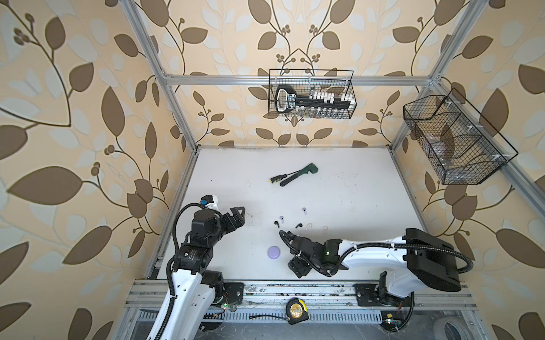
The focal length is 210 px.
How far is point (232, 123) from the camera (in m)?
1.137
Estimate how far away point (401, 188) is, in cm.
105.7
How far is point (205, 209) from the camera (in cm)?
66.5
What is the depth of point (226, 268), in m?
0.839
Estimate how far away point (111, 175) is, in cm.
67.8
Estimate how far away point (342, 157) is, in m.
1.214
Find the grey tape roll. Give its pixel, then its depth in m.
(439, 333), 0.653 m
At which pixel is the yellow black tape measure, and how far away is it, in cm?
(296, 309), 69.3 cm
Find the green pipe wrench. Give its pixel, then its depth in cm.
(312, 168), 110.9 cm
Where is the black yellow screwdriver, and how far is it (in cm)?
(273, 180), 105.1 cm
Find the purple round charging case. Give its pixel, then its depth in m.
(274, 252), 0.840 m
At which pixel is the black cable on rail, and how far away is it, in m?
(258, 315), 0.715 m
